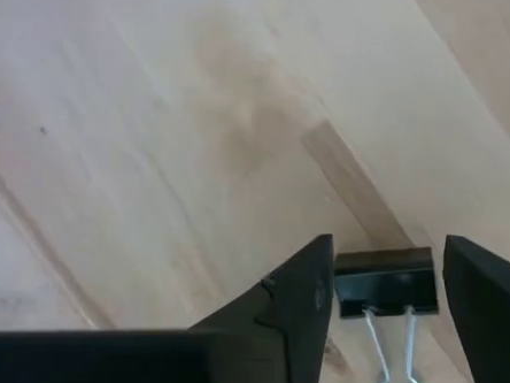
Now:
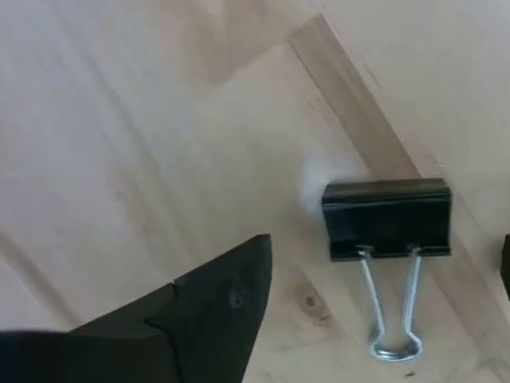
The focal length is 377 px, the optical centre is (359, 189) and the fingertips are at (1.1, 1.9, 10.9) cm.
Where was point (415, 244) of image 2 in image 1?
[409, 305]
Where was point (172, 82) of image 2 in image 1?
[217, 178]
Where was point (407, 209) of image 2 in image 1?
[400, 277]
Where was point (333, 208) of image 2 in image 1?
[343, 276]
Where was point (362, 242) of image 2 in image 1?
[367, 302]
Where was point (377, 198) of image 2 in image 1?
[377, 268]
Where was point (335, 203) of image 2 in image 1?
[345, 273]
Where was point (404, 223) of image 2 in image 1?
[399, 287]
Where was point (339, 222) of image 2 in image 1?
[348, 286]
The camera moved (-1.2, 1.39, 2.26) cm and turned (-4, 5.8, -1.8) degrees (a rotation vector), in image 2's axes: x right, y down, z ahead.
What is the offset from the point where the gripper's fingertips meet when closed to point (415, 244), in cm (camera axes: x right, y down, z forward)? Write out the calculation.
Same point in image 1: (409, 305)
Lens distortion: small
Corrected for the turn = (409, 305) rotated by (4, -5.8, 1.8) degrees = (367, 277)
Disparity in x = 367 − 415 = -48 px
Pixels from centre = 367 − 359 = 8 px
Depth = (focal length × move right − pixels from centre × move ahead) / disparity = (377 × (-1.2) − 8 × 2.26) / (-48) = (-452.4 − 18.08) / (-48) = -470.48 / (-48) = 9.8 cm
Right of the camera = (x − centre x) × depth / focal length = (415 − 359) × 9.8 / 377 = 1.5 cm
Down from the camera = (y − centre y) × depth / focal length = (244 − 189) × 9.8 / 377 = 1.4 cm
Offset = (right, down, depth) − fingertips = (1.5, 1.4, 9.8) − (1.1, 1.9, 10.9) = (0.4, -0.5, -1.1) cm
Between the fingers? yes
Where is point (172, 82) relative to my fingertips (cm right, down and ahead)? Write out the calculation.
Same point in image 1: (217, 178)
Lens distortion: small
Corrected for the turn = (217, 178) rotated by (4, -5.8, 1.8) degrees = (172, 145)
Disparity in y = 145 − 82 = 63 px
Pixels from centre = 145 − 189 = -44 px
Depth = (focal length × move down − pixels from centre × move ahead) / disparity = (377 × 1.39 − (-44) × 2.26) / 63 = (524.03 − (-99.44)) / 63 = 623.47 / 63 = 9.9 cm
Right of the camera = (x − centre x) × depth / focal length = (172 − 359) × 9.9 / 377 = -4.9 cm
Down from the camera = (y − centre y) × depth / focal length = (82 − 189) × 9.9 / 377 = -2.8 cm
Offset = (right, down, depth) − fingertips = (-4.9, -2.8, 9.9) − (1.1, 1.9, 10.9) = (-6.0, -4.7, -1.0) cm
Between the fingers? no
